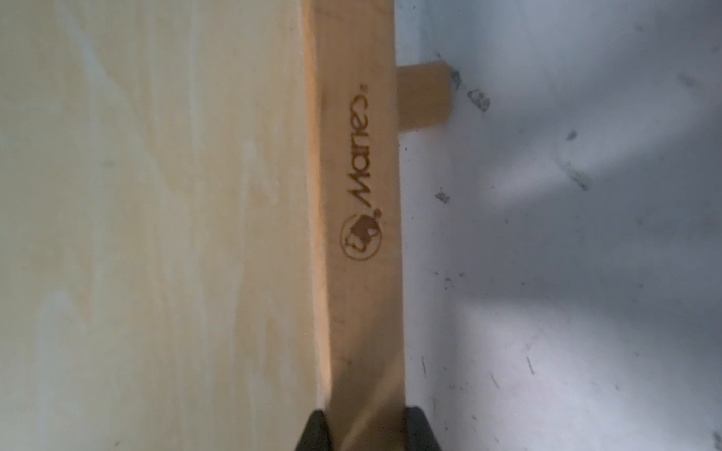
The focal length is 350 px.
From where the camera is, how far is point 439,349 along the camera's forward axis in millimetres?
132

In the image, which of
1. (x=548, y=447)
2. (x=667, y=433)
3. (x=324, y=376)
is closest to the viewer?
(x=324, y=376)

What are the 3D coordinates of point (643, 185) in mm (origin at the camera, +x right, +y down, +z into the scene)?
(67, -9, 84)

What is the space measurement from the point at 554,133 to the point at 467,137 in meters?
0.026

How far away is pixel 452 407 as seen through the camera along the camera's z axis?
13.1 cm

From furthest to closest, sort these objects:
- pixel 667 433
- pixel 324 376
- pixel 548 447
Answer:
1. pixel 548 447
2. pixel 667 433
3. pixel 324 376

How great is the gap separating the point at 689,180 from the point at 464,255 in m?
0.059

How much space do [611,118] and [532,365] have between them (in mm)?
69

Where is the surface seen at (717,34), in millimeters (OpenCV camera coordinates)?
(73, -37, 72)

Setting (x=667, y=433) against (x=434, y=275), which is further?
(x=434, y=275)

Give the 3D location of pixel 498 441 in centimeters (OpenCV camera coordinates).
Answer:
(4.6, 6.8, 11.9)

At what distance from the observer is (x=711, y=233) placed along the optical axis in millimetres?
76

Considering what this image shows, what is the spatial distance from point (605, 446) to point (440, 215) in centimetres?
7.6

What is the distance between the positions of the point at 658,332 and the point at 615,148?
43 millimetres

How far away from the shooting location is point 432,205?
0.418ft

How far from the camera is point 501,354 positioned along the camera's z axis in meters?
0.115

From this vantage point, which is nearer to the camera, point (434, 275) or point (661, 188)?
point (661, 188)

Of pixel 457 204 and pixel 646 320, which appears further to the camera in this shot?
pixel 457 204

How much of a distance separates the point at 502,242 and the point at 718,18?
0.066 metres

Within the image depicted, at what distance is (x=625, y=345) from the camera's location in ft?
0.295

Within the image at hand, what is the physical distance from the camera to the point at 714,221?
0.249 ft

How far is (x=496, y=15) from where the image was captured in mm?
103

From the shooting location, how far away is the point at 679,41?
0.251 feet
